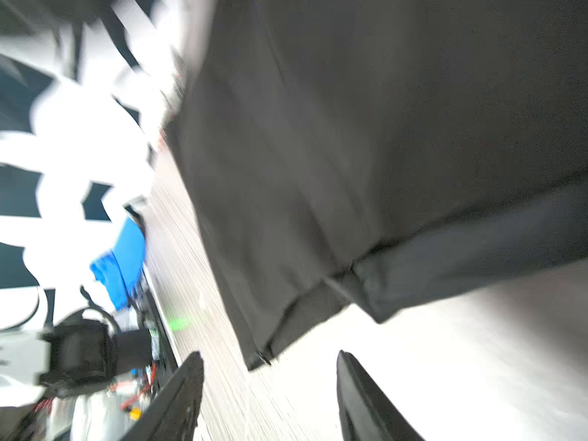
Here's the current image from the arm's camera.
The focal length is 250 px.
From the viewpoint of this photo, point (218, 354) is 0.279 m away.
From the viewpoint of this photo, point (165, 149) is 0.462 m away.
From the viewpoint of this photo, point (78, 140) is 0.456 m away.
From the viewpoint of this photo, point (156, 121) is 0.415 m away.
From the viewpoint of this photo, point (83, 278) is 0.566 m away.
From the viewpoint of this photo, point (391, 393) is 0.155 m away.
